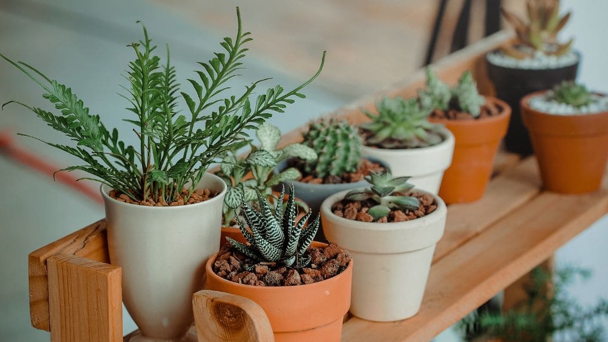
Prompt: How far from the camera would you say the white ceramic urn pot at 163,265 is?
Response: 914 mm

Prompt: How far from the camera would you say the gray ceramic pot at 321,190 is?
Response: 1062 mm

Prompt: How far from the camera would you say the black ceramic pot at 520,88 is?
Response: 1416 mm

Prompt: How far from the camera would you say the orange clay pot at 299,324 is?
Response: 873 mm

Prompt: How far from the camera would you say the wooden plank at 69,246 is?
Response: 924 mm

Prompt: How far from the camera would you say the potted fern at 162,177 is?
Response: 883 mm

